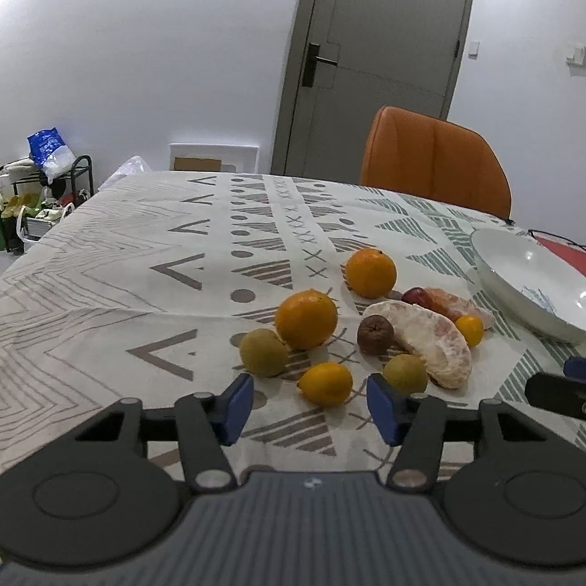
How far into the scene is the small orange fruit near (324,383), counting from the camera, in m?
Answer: 0.17 meters.
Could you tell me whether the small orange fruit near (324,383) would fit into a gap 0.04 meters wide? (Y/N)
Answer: Y.
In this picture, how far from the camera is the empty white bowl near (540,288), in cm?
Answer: 35 centimeters.
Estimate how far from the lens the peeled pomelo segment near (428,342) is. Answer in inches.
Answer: 9 inches.
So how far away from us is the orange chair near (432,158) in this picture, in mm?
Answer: 790 millimeters.
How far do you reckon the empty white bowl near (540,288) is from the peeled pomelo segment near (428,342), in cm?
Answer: 25 centimeters.
